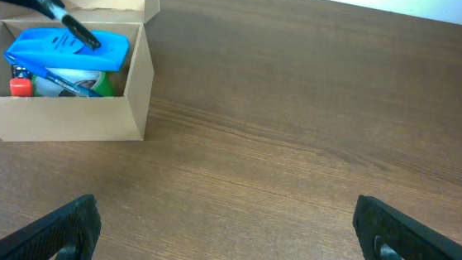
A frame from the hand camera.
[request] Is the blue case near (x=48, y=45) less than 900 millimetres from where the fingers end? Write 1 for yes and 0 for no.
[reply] 1
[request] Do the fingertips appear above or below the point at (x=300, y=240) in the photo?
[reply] above
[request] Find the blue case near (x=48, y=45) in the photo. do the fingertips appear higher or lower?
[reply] lower
